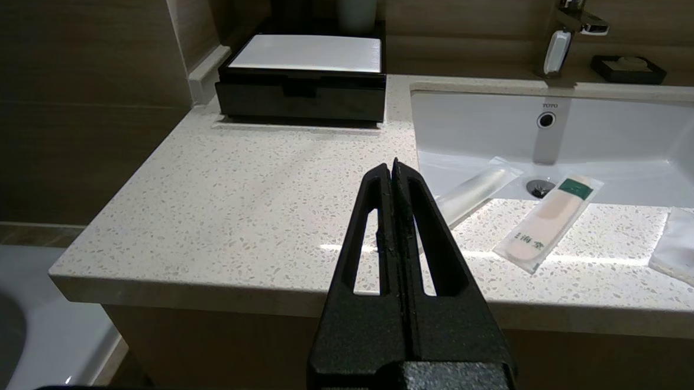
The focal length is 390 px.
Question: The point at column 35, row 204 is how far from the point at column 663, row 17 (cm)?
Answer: 114.9 centimetres.

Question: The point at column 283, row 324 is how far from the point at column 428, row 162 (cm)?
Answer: 41.4 centimetres.

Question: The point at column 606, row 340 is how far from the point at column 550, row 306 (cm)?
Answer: 7.3 centimetres.

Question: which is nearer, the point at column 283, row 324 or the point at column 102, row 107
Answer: The point at column 283, row 324.

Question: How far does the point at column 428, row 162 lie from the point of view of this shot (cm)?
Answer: 67.0 centimetres.

